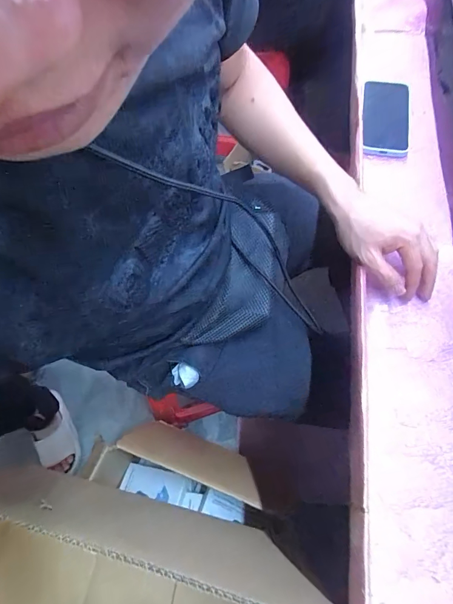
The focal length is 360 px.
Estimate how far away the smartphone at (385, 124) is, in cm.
59.9
